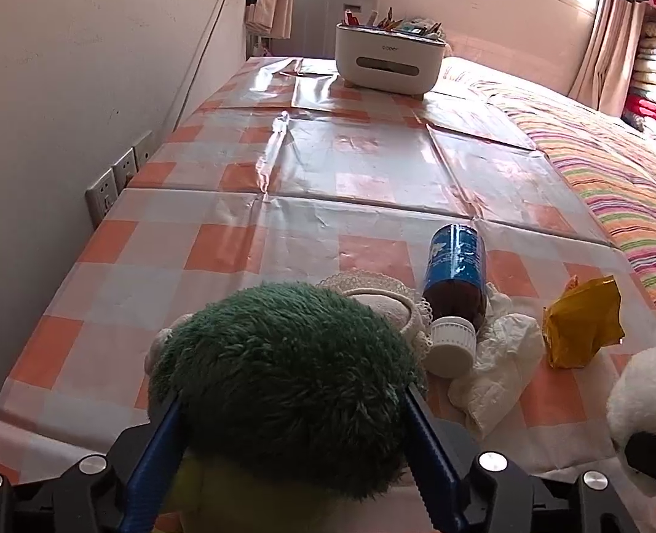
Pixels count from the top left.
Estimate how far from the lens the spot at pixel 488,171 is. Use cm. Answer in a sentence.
In this image, the depth of the spot at pixel 488,171 is roughly 44.9 centimeters.
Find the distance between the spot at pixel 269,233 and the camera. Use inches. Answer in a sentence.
The spot at pixel 269,233 is at a depth of 11.8 inches.
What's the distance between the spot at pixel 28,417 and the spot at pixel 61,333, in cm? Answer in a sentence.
Between the spot at pixel 28,417 and the spot at pixel 61,333, the distance is 6.4 centimeters.
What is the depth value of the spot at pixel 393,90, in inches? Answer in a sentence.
The depth of the spot at pixel 393,90 is 25.4 inches.
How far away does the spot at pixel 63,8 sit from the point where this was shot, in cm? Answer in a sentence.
The estimated depth of the spot at pixel 63,8 from the camera is 34.1 centimeters.
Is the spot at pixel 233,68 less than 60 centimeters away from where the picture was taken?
no
